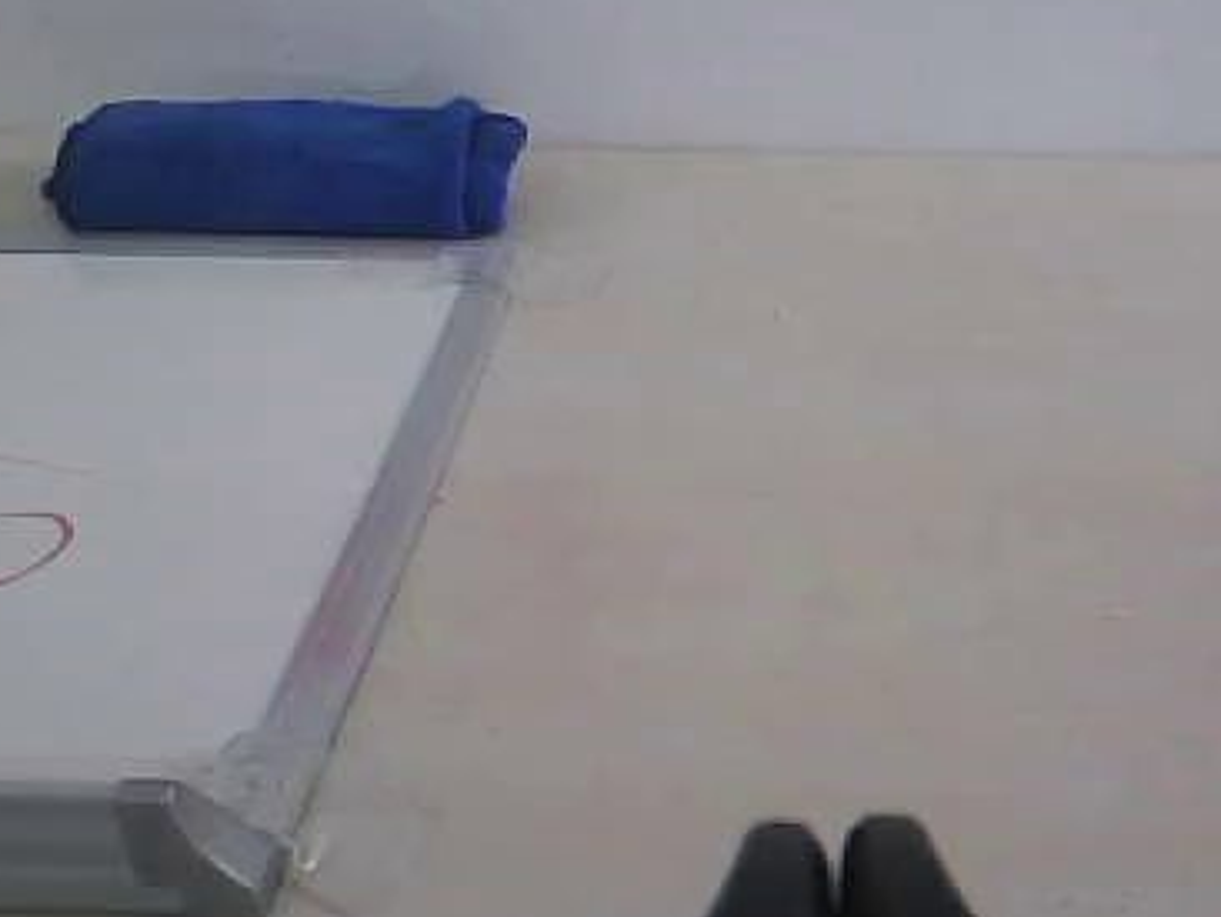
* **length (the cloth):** 16 centimeters
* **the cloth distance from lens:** 58 centimeters
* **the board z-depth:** 44 centimeters
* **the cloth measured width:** 5 centimeters
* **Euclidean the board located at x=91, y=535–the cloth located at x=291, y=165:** 19 centimeters
